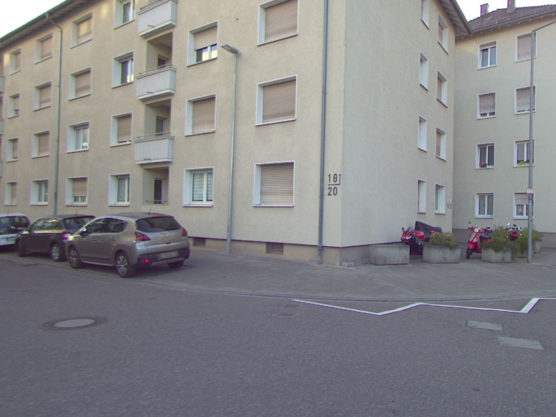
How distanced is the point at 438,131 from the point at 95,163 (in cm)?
1773

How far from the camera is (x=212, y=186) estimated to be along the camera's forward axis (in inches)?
609

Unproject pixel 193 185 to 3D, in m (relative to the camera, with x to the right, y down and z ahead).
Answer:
(-3.43, -0.91, 16.94)

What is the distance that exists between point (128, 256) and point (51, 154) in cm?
1662

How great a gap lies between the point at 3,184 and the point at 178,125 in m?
18.1

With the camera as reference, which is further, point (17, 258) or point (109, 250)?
point (17, 258)

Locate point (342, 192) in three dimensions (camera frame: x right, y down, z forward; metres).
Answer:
(1.98, -0.47, 12.06)

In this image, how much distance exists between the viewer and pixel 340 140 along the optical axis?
39.5 ft

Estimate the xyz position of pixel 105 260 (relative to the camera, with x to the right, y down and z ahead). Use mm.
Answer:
(-4657, 1364, 11448)

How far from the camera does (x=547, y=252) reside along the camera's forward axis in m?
15.9

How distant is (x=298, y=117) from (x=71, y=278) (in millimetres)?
7679

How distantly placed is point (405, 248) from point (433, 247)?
1.16 meters

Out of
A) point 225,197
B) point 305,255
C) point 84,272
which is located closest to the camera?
point 84,272

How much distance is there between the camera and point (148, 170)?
61.9 feet

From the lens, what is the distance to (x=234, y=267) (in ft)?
37.0

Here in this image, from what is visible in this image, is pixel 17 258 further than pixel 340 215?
Yes

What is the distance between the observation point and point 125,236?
1079 cm

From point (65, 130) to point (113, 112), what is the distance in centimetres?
454

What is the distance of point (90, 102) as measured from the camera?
21500 mm

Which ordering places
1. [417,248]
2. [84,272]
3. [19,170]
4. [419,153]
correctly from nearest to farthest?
[84,272] < [417,248] < [419,153] < [19,170]

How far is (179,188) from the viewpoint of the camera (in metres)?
16.8

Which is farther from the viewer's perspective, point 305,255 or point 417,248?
point 417,248

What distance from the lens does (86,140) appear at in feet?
71.1
